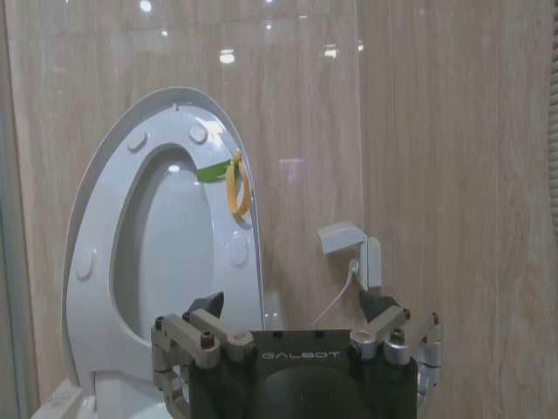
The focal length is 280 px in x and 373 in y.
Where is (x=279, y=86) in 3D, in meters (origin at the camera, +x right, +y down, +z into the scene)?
(-0.003, -0.282, 0.839)

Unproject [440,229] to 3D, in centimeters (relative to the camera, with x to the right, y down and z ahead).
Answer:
(25.5, 1.8, 44.6)

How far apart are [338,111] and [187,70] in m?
0.46

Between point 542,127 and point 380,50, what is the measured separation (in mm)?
462

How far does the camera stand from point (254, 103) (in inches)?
33.10

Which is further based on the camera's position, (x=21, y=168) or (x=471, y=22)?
(x=21, y=168)

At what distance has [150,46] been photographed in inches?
33.17

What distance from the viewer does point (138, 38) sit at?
84.5 cm

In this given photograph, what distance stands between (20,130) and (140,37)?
1.409 feet

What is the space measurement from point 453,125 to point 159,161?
535mm

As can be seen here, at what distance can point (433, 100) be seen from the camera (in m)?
0.46

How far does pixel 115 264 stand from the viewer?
0.54 m

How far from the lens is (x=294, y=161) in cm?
85.0

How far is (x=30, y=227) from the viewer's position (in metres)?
0.87

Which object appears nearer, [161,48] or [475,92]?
[475,92]

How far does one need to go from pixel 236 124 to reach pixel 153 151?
0.32 metres

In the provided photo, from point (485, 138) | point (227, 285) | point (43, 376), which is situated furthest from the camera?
point (43, 376)

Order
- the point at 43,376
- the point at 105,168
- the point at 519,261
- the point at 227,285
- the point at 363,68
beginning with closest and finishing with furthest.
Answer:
the point at 519,261 < the point at 227,285 < the point at 105,168 < the point at 363,68 < the point at 43,376

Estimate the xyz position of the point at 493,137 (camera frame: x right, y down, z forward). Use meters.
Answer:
(0.255, -0.068, 0.335)

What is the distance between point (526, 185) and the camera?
0.29m

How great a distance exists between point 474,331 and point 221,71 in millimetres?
771

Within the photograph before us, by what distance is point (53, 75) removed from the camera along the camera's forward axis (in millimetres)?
861
